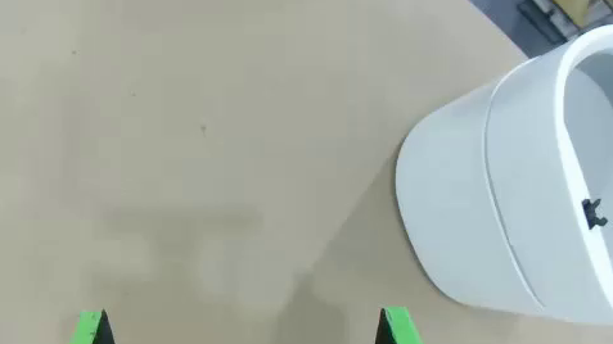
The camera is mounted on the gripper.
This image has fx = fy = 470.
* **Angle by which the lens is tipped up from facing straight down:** 19 degrees
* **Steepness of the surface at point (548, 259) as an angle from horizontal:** 89 degrees
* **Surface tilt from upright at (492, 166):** 2 degrees
